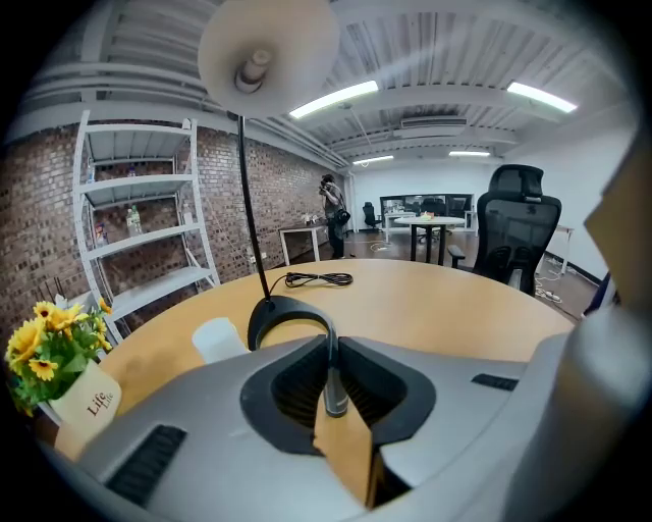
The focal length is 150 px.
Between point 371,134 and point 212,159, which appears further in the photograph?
point 371,134

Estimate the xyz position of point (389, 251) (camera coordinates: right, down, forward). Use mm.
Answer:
(1349, -105, 3304)

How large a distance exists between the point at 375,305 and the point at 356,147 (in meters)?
4.681

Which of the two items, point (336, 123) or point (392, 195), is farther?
point (392, 195)

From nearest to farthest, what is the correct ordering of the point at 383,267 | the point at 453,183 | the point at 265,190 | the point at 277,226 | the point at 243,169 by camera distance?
the point at 243,169, the point at 383,267, the point at 265,190, the point at 277,226, the point at 453,183

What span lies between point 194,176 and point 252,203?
1290 mm

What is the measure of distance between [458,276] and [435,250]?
3.258m

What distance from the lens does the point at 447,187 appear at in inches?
157.81

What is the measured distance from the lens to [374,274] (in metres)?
0.462

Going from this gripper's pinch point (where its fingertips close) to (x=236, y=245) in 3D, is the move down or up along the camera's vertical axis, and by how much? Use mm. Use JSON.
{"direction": "up", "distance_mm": 210}

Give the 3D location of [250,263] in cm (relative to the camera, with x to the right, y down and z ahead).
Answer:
(-124.2, 11.9, 224.9)

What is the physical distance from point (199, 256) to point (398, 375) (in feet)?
7.234

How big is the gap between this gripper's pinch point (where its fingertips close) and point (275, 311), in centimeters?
22.7

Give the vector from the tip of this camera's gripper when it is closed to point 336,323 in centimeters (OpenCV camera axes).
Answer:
(0.6, 7.3, 16.3)

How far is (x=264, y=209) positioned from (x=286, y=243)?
2.695 feet

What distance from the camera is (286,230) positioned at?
2.651 metres

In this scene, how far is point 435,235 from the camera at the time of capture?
4007 millimetres

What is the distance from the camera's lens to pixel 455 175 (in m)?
3.778

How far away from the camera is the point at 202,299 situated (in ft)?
1.272

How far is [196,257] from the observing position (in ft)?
4.972

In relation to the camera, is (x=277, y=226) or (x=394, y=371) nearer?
(x=394, y=371)

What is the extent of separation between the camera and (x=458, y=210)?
13.914ft

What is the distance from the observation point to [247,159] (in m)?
2.061

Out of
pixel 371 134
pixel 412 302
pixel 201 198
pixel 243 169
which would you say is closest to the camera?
pixel 243 169

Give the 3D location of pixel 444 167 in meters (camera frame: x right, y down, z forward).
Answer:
(3.702, -2.840, 3.841)

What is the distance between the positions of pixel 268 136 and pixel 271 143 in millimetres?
150

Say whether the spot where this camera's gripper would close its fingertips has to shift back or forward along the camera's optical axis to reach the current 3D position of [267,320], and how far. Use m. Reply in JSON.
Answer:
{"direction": "forward", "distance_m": 0.159}
